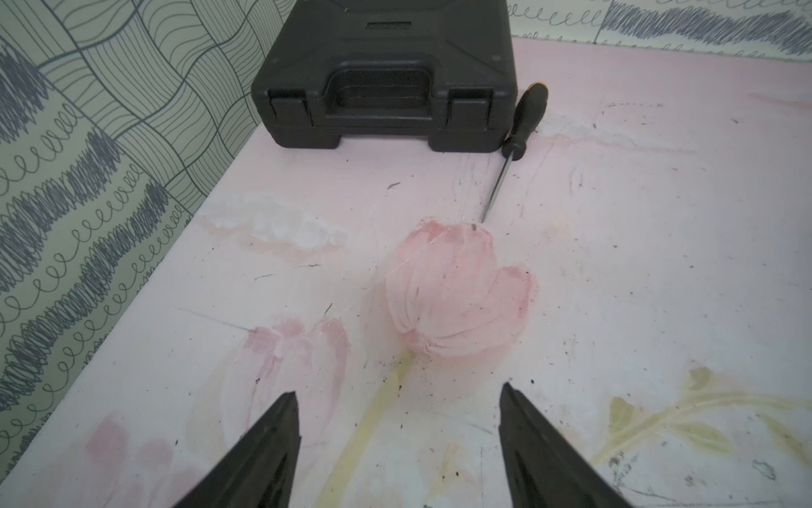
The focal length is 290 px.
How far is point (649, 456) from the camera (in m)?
0.16
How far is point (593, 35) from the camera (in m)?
0.37
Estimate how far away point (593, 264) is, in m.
0.22
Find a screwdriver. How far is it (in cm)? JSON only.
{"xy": [531, 106], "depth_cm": 27.0}
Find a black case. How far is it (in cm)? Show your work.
Position in the image: (407, 67)
Edge pixels: (256, 75), (515, 75)
Apparent span = 515 - 256 = 259 px
Real span ≈ 22.3 cm
Depth = focal length × real span / apparent span = 290 × 22.3 / 259 = 25.0 cm
